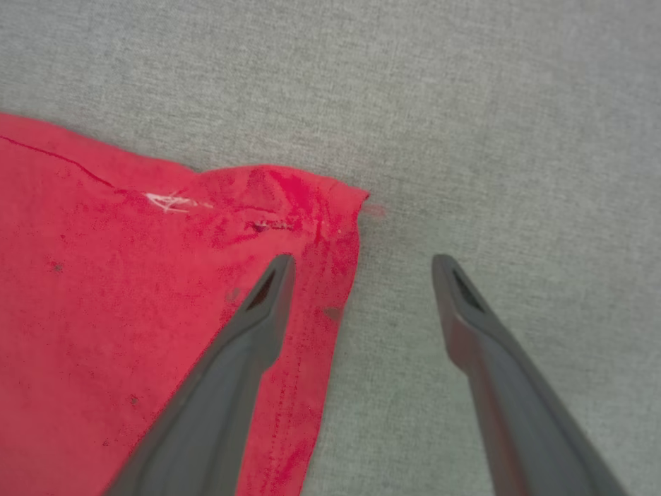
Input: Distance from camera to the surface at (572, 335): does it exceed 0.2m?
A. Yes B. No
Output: B. No
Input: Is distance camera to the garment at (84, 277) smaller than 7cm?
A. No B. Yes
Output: A. No
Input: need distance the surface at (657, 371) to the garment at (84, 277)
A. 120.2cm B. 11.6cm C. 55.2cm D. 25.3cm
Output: D. 25.3cm
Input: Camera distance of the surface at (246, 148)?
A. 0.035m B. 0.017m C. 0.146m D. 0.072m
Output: C. 0.146m
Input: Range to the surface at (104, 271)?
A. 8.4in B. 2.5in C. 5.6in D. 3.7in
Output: C. 5.6in
